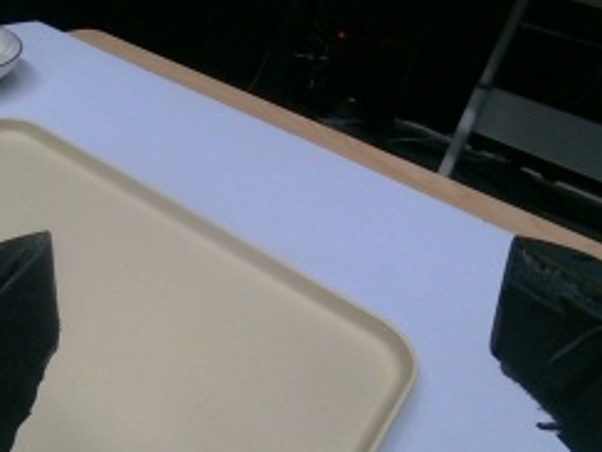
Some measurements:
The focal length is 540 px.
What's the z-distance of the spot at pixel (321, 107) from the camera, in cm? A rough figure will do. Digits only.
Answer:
213
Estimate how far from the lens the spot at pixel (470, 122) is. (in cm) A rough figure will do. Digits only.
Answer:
171
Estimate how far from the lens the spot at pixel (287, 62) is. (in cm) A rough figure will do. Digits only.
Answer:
174
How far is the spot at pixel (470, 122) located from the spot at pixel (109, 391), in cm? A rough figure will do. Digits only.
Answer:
163
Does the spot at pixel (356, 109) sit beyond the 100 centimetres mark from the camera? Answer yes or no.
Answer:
Yes
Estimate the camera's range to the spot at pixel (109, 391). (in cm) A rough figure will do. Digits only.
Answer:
25
